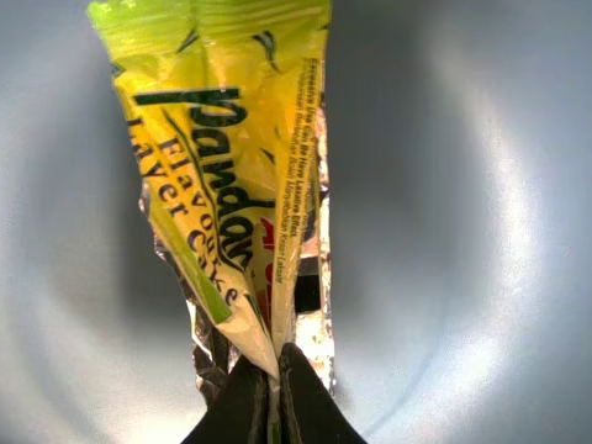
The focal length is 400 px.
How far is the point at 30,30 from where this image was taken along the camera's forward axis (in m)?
0.088

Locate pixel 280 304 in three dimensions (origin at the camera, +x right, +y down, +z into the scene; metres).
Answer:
(-0.003, 0.016, 0.078)

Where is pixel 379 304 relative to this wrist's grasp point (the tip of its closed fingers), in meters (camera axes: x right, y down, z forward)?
(0.031, -0.011, 0.020)

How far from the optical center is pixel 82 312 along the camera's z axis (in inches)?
3.92

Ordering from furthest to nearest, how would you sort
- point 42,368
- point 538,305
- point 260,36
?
point 538,305 > point 42,368 > point 260,36

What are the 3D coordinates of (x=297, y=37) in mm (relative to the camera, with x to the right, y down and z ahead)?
(0, -34, 75)

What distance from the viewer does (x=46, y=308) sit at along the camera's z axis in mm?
98

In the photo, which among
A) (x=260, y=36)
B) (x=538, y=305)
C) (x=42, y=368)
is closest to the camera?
(x=260, y=36)

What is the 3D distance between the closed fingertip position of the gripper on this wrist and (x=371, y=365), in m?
0.038

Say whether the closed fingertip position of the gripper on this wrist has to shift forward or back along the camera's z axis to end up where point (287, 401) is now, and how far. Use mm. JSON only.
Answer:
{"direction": "back", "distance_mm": 31}

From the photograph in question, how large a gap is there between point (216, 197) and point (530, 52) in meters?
0.096

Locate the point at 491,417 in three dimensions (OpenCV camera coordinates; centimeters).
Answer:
(6.1, 6.1, 12.9)

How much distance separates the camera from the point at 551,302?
126 millimetres

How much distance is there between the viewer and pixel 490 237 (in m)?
0.119

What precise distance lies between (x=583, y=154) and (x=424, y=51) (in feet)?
0.187

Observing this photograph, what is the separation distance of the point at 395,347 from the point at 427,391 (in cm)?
1.9

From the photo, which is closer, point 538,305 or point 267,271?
point 267,271

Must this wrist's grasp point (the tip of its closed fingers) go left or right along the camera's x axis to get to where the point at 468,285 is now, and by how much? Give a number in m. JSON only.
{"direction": "right", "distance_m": 0.057}

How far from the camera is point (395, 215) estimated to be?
112 millimetres

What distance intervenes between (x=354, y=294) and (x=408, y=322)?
0.063 feet

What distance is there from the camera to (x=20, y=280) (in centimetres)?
9.5

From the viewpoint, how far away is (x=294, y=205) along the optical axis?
0.251 ft

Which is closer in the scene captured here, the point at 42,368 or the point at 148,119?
the point at 148,119

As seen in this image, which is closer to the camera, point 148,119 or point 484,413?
point 148,119

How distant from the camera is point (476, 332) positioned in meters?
0.123

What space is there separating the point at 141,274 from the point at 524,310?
4.41 inches

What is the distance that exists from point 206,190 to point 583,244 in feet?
0.376
